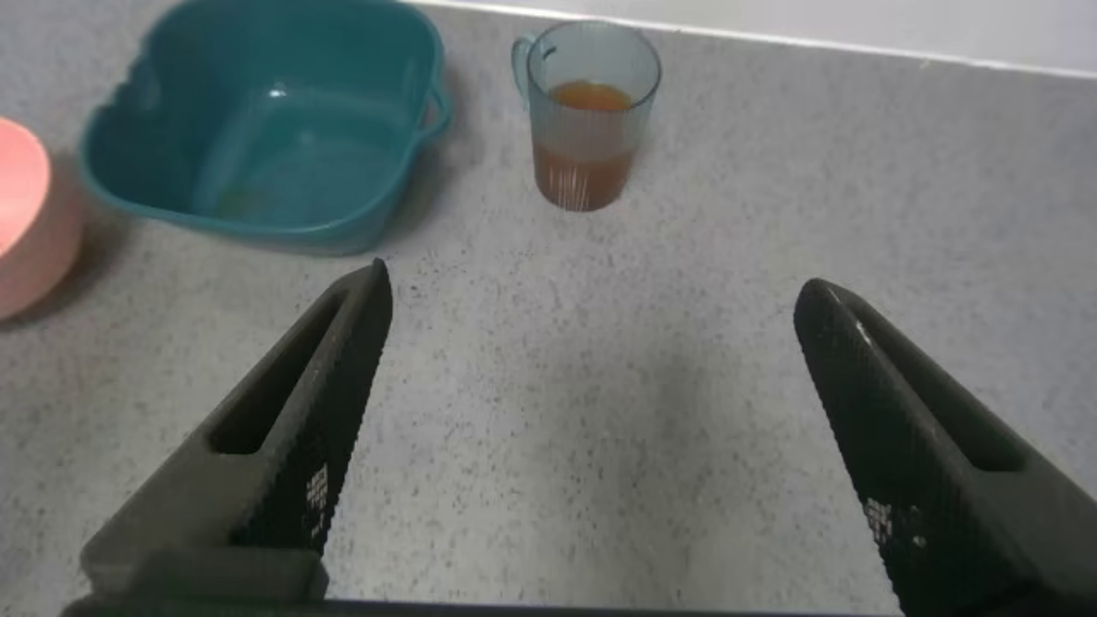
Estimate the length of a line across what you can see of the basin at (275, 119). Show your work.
Real size ≈ 22.4 cm
Edge pixels: (86, 126), (446, 126)
Apparent size = 446 − 86 = 360 px
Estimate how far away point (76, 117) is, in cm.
45.5
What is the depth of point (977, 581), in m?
0.069
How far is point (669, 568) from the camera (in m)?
0.317
